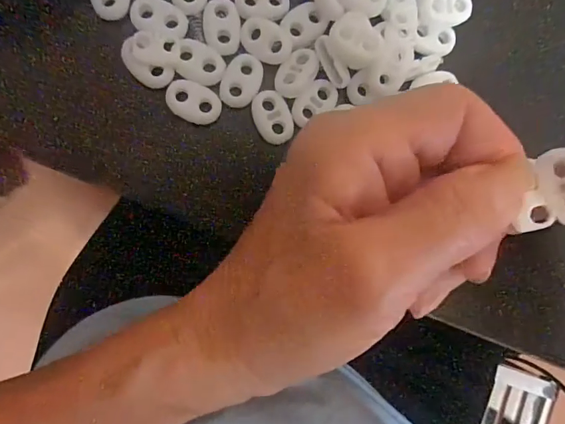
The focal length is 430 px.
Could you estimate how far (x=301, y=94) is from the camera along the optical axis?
181mm

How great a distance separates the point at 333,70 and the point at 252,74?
3.3 cm

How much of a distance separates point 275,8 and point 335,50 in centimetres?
3.2

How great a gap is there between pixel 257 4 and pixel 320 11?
0.026 metres

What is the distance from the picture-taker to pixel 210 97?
17.6cm

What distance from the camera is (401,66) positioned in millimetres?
179

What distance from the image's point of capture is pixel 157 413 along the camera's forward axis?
0.208m

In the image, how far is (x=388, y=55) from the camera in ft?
0.576

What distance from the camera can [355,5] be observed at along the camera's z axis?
0.179 metres

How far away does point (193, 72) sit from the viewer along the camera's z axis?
0.175 meters

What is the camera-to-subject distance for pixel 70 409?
0.187 metres

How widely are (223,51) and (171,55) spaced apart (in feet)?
0.069

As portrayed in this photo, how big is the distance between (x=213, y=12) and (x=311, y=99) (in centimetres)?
5.3

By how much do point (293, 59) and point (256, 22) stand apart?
0.021m

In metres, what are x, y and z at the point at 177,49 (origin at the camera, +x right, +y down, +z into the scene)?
(-0.042, -0.065, 0.173)

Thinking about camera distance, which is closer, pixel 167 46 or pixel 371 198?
pixel 371 198

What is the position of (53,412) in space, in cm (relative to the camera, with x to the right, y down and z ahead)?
(-9.6, 8.4, 18.2)

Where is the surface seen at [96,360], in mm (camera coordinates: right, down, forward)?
(-84, 67, 196)

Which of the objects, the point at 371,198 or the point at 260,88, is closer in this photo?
the point at 371,198

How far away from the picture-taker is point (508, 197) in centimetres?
12.3
